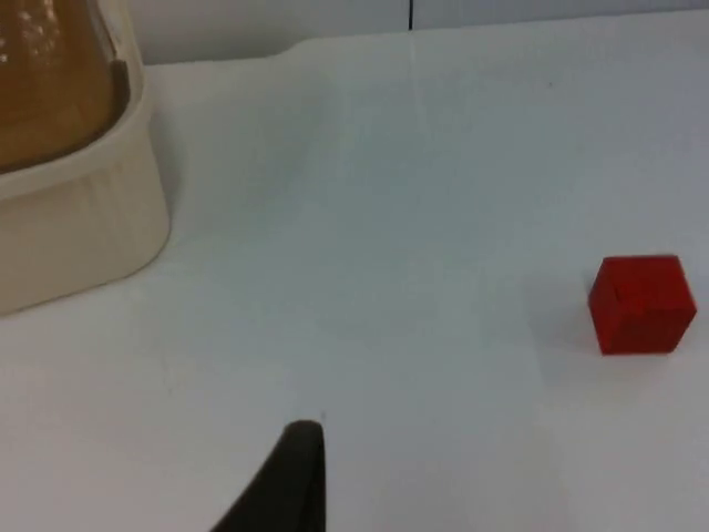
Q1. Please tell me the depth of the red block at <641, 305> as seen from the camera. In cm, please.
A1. 44.3 cm

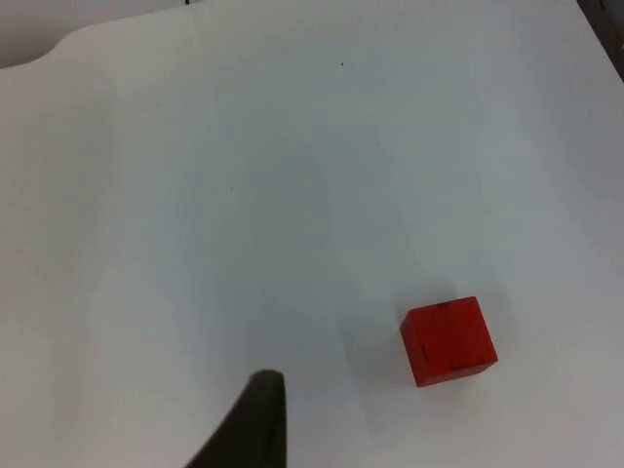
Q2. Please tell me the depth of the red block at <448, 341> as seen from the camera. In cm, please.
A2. 41.4 cm

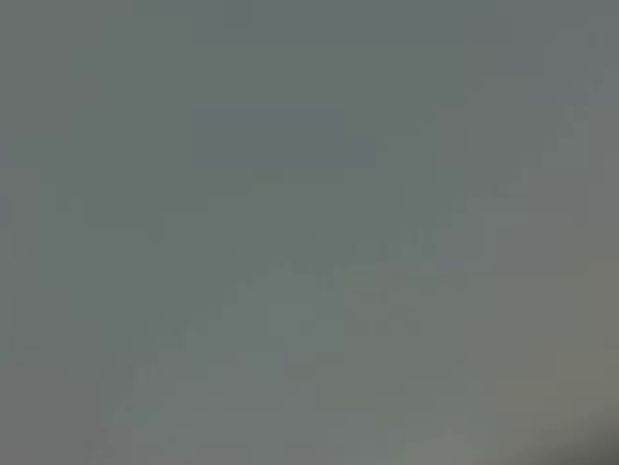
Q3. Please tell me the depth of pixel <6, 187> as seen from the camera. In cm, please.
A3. 37.5 cm

